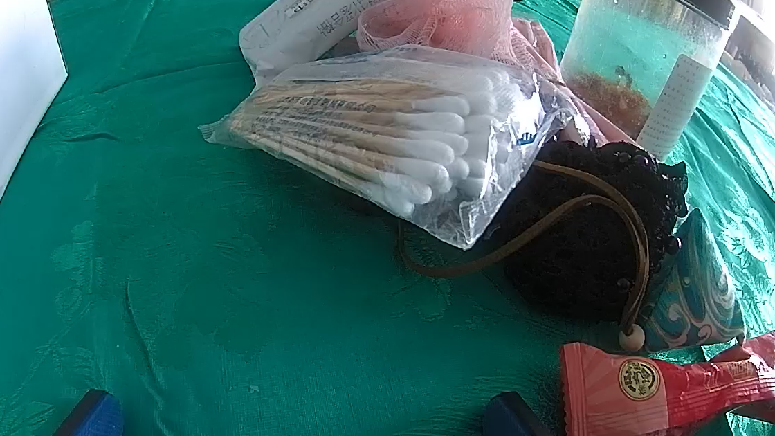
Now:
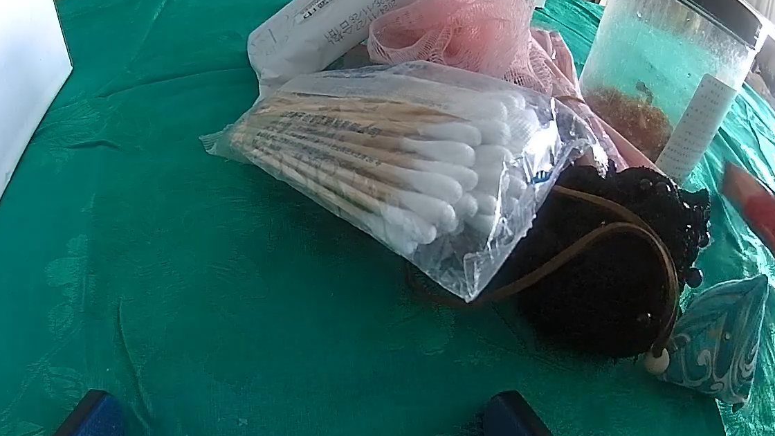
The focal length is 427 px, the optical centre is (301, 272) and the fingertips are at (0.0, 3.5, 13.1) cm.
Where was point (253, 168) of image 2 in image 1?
[253, 152]
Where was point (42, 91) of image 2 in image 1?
[41, 92]
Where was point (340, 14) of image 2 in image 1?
[330, 7]
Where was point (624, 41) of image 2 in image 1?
[602, 27]
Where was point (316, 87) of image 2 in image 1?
[311, 74]
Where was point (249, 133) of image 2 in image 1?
[247, 119]
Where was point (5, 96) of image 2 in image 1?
out of view
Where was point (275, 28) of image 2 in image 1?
[266, 22]
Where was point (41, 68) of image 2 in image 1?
[38, 71]
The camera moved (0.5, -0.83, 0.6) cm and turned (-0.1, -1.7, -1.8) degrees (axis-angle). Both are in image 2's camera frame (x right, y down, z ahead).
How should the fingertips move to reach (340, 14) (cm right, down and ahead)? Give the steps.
In image 1: (330, 7)
Lens distortion: large, but it mostly cancels out here
Corrected for the turn = (330, 7) rotated by (0.1, 1.7, 1.8) degrees = (351, 6)
Shift in x = 351 - 340 = 11 px
Pixels from centre = 351 - 301 = 50 px
Depth = (focal length * move right - pixels from centre * move ahead) / shift = (427 * 0.5 - 50 * 0.6) / 11 = (213.5 - 30) / 11 = 183.5 / 11 = 16.7 cm
Right of the camera ≈ 1.8 cm
Down from the camera ≈ -11.6 cm
Offset = (right, down, depth) - fingertips = (1.8, -11.6, 16.7) - (0.0, 3.5, 13.1) = (1.8, -15.1, 3.6) cm
Would the fingertips close on that exact spot? no
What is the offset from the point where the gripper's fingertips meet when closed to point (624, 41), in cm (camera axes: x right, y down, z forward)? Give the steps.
In image 1: (602, 27)
Lens distortion: too large to triangulate
Depth ≈ 13.6 cm
Right of the camera ≈ 15.3 cm
Down from the camera ≈ -10.9 cm
Offset = (right, down, depth) - fingertips = (15.3, -10.9, 13.6) - (0.0, 3.5, 13.1) = (15.3, -14.4, 0.5) cm
Would the fingertips close on that exact spot? no
